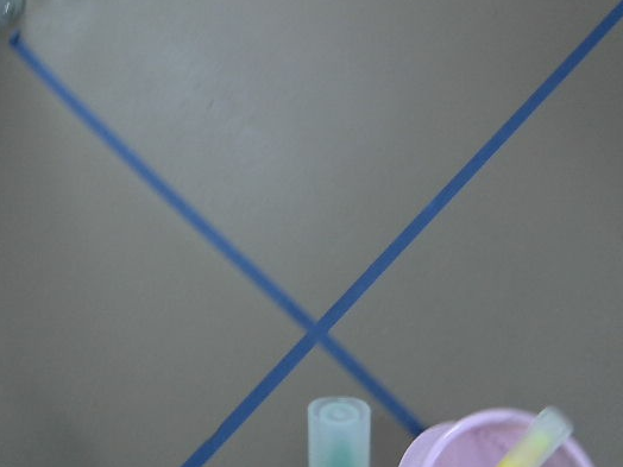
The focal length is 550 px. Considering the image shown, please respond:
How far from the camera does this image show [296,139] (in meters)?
0.462

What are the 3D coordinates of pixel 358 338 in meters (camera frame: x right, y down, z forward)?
(0.033, 0.075, 0.391)

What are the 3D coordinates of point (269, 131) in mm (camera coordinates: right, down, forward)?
(-36, -86, 466)

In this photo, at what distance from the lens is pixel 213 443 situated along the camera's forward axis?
1.199ft

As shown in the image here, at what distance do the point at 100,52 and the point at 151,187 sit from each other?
15.5 centimetres

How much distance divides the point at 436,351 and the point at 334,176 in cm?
15.8

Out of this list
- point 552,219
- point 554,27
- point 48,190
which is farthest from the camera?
point 554,27

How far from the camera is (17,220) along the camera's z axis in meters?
0.444

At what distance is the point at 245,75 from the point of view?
49.1 centimetres

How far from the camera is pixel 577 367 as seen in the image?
1.227 feet

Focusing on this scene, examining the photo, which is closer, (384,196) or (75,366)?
(75,366)

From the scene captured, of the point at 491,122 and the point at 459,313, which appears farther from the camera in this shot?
the point at 491,122

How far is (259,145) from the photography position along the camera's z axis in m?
0.461

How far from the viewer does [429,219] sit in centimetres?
42.5

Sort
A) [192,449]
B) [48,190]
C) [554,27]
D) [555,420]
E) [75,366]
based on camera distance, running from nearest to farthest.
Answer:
[555,420], [192,449], [75,366], [48,190], [554,27]

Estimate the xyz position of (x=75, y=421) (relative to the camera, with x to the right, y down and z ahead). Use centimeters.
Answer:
(-16.5, 13.1, 37.7)

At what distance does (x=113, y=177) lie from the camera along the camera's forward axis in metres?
0.456

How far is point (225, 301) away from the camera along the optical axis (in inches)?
16.04

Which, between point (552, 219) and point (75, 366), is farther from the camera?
point (552, 219)

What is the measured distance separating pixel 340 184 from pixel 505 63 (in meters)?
0.182

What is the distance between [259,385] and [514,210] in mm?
231

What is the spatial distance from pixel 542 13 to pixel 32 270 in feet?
1.588

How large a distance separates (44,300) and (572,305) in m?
0.388
